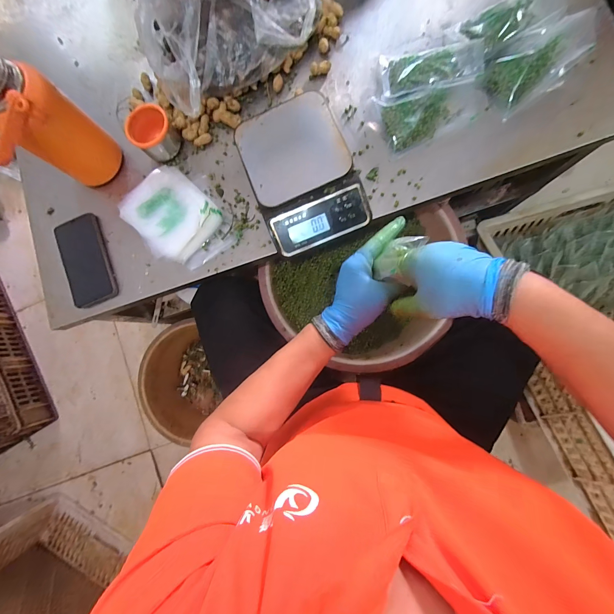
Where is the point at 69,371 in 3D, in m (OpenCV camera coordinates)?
(-0.846, 0.231, 1.024)

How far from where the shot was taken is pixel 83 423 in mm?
989

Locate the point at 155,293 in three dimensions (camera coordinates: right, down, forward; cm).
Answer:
(-25.1, -2.2, 47.5)

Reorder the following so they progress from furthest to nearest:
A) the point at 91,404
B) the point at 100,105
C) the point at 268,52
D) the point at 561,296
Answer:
the point at 91,404 → the point at 100,105 → the point at 268,52 → the point at 561,296

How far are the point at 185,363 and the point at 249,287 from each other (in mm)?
543

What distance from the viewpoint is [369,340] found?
57.9 cm

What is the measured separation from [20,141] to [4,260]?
106.9cm

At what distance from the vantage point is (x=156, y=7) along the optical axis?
0.387 metres

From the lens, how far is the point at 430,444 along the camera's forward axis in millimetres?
291

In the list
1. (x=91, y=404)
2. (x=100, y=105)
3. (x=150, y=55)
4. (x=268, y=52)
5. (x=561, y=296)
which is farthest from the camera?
(x=91, y=404)

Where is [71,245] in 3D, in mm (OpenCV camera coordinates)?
(-414, -108, 507)

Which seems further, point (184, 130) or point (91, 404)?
point (91, 404)

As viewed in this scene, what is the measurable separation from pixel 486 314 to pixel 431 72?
1.300 feet

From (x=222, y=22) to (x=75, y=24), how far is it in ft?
1.198

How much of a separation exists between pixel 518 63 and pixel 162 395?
1073mm

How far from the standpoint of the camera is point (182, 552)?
7.58 inches

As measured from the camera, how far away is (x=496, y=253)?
57.1cm

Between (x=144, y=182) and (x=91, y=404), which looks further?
(x=91, y=404)

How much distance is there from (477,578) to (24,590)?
1.375 meters

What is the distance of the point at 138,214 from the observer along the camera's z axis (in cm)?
48.2

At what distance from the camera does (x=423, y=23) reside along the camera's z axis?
477 mm

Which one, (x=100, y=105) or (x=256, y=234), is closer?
(x=256, y=234)

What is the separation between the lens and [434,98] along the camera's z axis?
16.75 inches
